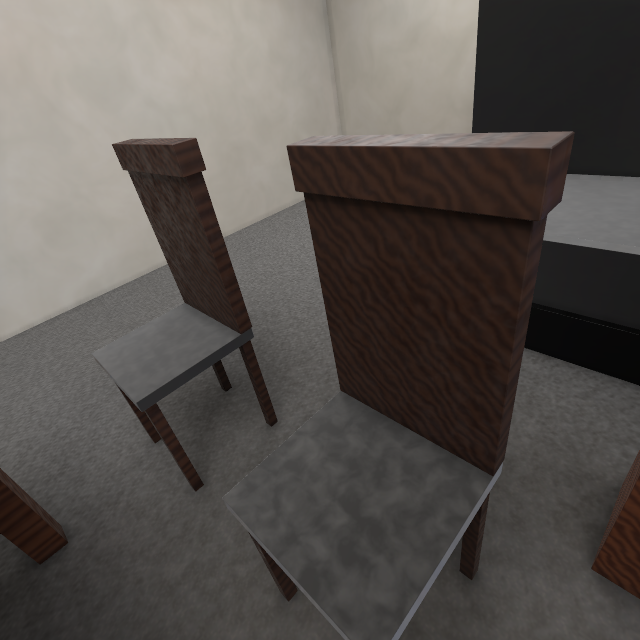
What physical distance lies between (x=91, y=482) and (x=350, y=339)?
1.288m

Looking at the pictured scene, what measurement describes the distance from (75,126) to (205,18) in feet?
4.209

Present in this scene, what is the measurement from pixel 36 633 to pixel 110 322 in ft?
5.837

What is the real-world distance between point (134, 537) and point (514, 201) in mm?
1457

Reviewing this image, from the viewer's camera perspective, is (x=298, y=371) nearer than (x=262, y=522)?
No

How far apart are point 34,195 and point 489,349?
291.6 centimetres

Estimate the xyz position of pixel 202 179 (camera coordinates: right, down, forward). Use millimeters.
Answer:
(-316, -378, 1025)

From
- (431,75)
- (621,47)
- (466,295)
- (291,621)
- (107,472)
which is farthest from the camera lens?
(431,75)

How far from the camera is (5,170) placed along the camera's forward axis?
2.304 meters

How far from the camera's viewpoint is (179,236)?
122.3 cm

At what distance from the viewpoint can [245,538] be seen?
3.938 ft

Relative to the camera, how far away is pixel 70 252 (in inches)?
105.23

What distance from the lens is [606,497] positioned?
1.124 metres

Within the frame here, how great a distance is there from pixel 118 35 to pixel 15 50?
61.8 centimetres

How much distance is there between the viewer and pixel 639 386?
1.424 m

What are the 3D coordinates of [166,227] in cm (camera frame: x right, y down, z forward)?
(-50.9, -30.7, 126.1)

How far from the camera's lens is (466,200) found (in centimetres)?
48.1

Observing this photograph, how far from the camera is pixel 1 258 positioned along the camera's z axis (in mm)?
2415

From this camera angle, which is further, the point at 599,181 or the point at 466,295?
the point at 599,181

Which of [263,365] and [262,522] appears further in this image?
[263,365]

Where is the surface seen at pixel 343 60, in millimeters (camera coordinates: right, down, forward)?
(228, -2514, 3688)

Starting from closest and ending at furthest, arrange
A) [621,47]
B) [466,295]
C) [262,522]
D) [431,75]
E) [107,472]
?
[466,295]
[262,522]
[107,472]
[621,47]
[431,75]

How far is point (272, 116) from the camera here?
3.478m
